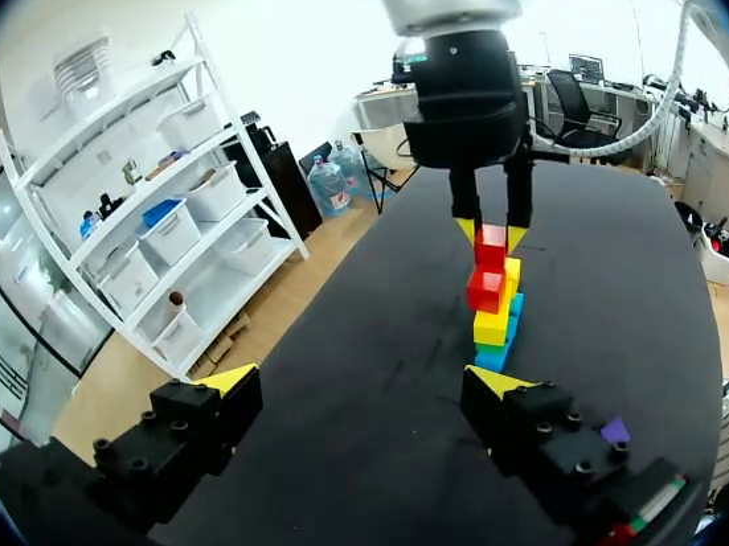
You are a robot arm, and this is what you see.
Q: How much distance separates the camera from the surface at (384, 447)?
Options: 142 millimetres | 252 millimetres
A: 252 millimetres
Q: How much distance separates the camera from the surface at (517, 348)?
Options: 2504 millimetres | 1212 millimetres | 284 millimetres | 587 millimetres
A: 284 millimetres
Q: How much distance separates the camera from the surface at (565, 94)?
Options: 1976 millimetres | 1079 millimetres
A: 1079 millimetres
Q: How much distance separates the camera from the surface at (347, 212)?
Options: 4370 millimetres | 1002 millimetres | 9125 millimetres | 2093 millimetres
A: 2093 millimetres
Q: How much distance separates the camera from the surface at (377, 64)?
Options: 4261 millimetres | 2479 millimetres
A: 2479 millimetres
